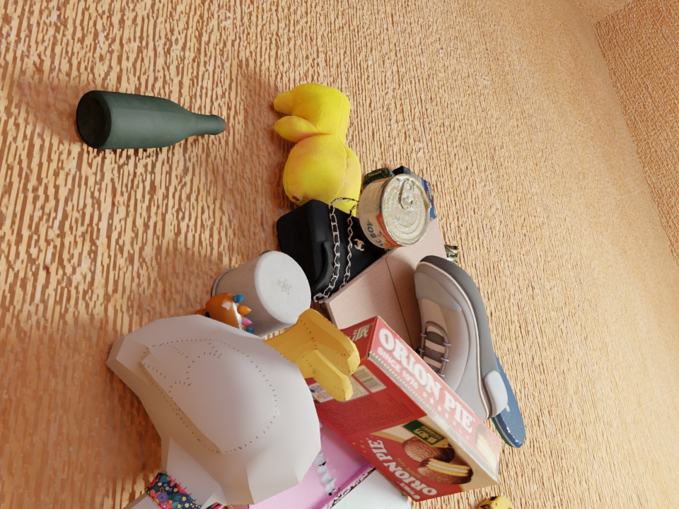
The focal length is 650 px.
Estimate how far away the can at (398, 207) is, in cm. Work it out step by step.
Edge pixels: (394, 175), (393, 248)
True size ≈ 8.7 cm
Apparent size = √((394 − 393)² + (248 − 175)²) = 73 px
Depth = focal length × true size / apparent size = 650 × 8.7 / 73 = 77.5 cm
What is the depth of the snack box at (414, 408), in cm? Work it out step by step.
Edge pixels: (341, 330), (495, 483)
True size ≈ 23.4 cm
Apparent size = √((495 − 341)² + (483 − 330)²) = 217 px
Depth = focal length × true size / apparent size = 650 × 23.4 / 217 = 70.1 cm
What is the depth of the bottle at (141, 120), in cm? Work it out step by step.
Edge pixels: (75, 121), (225, 121)
True size ≈ 15.7 cm
Apparent size = 225 − 75 = 150 px
Depth = focal length × true size / apparent size = 650 × 15.7 / 150 = 68.0 cm
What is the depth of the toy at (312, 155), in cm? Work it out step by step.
Edge pixels: (319, 84), (340, 210)
True size ≈ 17.1 cm
Apparent size = √((340 − 319)² + (210 − 84)²) = 128 px
Depth = focal length × true size / apparent size = 650 × 17.1 / 128 = 86.8 cm
